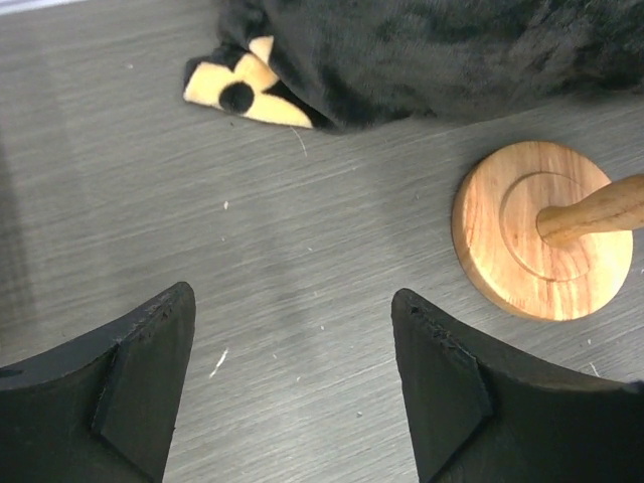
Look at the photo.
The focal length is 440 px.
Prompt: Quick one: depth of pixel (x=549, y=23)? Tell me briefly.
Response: I'd estimate 10.8 inches.

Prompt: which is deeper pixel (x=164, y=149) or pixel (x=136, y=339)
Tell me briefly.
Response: Pixel (x=164, y=149), by depth.

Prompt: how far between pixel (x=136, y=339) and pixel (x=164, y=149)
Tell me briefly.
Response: About 11.4 inches.

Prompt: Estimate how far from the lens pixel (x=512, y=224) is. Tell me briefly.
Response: I'd say 14.3 inches.

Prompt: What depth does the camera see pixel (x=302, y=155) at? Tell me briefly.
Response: 14.6 inches from the camera.

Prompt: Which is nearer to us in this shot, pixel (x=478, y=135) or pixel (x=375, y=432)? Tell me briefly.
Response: Pixel (x=375, y=432) is the nearer one.

